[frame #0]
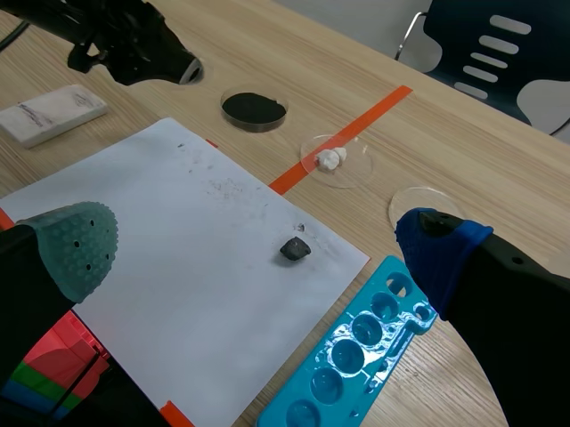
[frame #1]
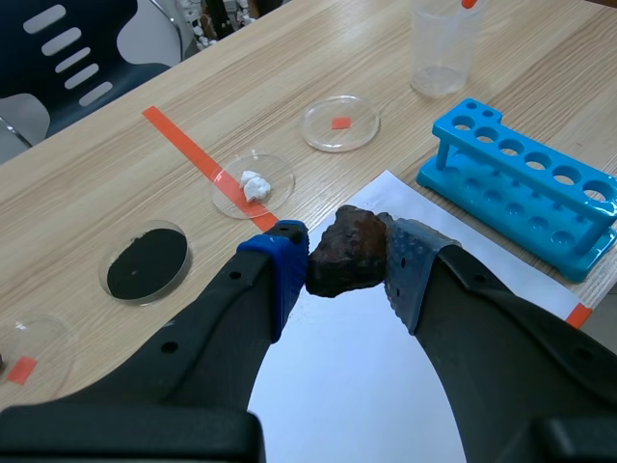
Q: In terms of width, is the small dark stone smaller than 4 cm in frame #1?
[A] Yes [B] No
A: A
